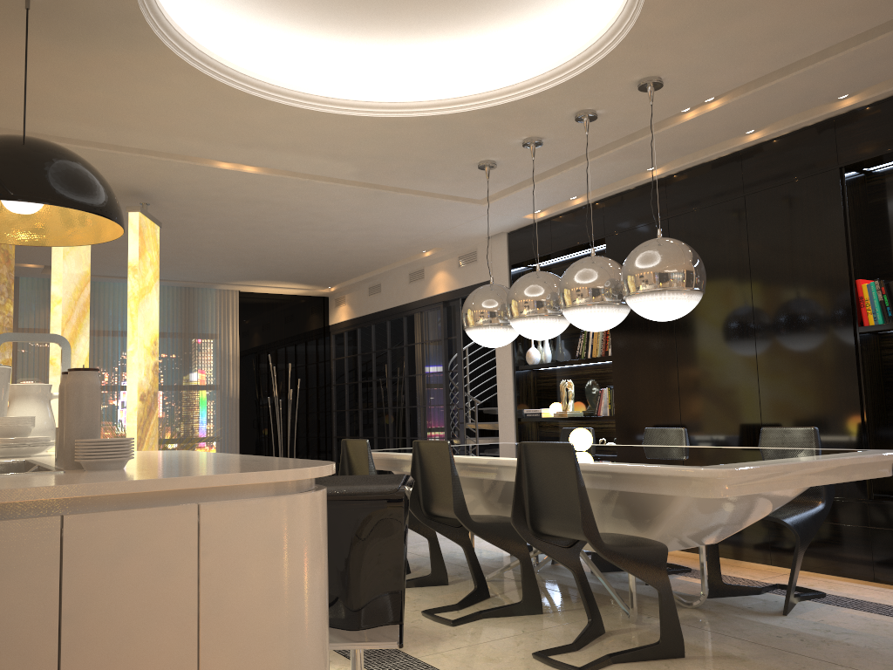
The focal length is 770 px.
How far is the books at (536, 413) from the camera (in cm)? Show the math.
Edges: (523, 414), (553, 414)
True size ≈ 26.6 cm
Size in pixels = 553 − 523 = 30 px
Depth = focal length × true size / size in pixels = 770 × 26.6 / 30 = 682.7 cm
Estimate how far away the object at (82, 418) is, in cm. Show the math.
Edges: (81, 367), (80, 468)
True size ≈ 21.3 cm
Size in pixels = √((81 − 80)² + (468 − 367)²) = 101 px
Depth = focal length × true size / size in pixels = 770 × 21.3 / 101 = 162.4 cm
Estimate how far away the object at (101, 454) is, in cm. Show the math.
Edges: (74, 454), (134, 452)
True size ≈ 12.3 cm
Size in pixels = √((134 − 74)² + (454 − 452)²) = 60 px
Depth = focal length × true size / size in pixels = 770 × 12.3 / 60 = 157.8 cm
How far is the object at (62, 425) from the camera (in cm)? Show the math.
Edges: (63, 371), (59, 467)
True size ≈ 21.4 cm
Size in pixels = √((63 − 59)² + (467 − 371)²) = 96 px
Depth = focal length × true size / size in pixels = 770 × 21.4 / 96 = 171.6 cm
